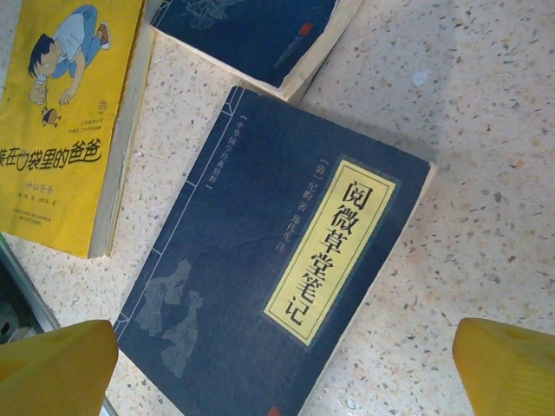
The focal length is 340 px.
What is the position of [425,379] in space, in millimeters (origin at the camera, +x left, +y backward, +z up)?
(-72, -164, -82)

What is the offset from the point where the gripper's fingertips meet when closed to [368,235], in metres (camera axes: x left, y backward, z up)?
(-0.042, -0.071, 0.023)

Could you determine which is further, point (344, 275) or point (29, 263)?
point (29, 263)

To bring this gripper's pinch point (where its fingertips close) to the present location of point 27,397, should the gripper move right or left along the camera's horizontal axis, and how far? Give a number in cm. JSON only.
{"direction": "left", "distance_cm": 4.9}

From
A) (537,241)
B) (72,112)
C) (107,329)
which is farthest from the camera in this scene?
(72,112)

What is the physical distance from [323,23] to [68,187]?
0.672 ft

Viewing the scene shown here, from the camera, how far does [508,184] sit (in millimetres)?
160

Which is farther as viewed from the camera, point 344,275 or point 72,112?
point 72,112

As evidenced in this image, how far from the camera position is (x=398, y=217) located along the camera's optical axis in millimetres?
157

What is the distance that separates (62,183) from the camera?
246 millimetres

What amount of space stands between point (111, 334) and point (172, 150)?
159 millimetres

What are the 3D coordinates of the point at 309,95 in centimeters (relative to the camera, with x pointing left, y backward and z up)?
(-1.8, -20.0, 6.8)

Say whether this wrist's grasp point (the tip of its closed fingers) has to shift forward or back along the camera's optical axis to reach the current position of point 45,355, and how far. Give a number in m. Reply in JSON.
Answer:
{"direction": "back", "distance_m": 0.022}

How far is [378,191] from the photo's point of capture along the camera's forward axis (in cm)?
16.2

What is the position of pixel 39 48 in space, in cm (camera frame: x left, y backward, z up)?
(19.3, -27.1, 13.1)

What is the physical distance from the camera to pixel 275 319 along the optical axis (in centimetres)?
18.2

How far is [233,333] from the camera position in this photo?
193 millimetres

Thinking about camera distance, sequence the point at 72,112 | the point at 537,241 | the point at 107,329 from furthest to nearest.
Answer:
the point at 72,112 → the point at 537,241 → the point at 107,329

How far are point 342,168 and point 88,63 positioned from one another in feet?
0.677

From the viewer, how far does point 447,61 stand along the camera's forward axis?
6.87 inches

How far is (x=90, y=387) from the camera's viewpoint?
8.4cm

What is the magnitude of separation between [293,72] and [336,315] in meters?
0.128

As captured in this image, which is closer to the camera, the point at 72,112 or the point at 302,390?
the point at 302,390

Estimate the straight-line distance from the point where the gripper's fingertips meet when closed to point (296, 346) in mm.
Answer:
90

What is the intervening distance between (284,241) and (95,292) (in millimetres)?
154

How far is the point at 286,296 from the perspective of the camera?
181mm

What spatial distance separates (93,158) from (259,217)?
0.436 ft
